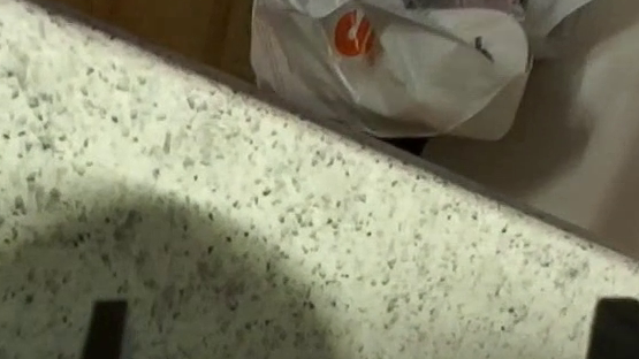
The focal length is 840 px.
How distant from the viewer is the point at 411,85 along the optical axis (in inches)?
34.40

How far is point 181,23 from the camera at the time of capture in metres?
1.16

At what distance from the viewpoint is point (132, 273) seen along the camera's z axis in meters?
0.33

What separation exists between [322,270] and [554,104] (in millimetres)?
739

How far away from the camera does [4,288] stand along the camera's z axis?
304 millimetres

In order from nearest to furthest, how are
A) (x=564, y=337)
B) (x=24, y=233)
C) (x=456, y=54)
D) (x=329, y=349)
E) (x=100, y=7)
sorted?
(x=24, y=233), (x=329, y=349), (x=564, y=337), (x=456, y=54), (x=100, y=7)

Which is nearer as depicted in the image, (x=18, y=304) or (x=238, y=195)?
(x=18, y=304)

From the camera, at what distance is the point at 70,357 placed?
32.0 centimetres

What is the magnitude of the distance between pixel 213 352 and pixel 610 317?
0.22 meters

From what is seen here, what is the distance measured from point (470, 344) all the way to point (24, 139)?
227 mm

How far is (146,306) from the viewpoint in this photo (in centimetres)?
33.1

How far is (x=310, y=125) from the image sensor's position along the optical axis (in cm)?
35.0

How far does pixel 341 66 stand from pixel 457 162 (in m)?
0.27

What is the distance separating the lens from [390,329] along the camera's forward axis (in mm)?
384

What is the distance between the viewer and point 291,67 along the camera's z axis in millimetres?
1057

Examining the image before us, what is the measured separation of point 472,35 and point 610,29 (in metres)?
0.20

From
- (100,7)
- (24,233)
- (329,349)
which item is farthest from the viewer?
(100,7)

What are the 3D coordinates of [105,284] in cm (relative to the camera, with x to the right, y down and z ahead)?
(-8.4, 4.1, 32.1)

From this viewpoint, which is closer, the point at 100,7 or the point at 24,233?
the point at 24,233

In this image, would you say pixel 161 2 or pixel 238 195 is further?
pixel 161 2

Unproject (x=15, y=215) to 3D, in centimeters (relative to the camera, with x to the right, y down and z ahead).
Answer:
(-11.3, 1.3, 30.2)

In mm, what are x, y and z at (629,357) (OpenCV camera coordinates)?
(53, 31, 152)

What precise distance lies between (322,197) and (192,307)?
71 millimetres
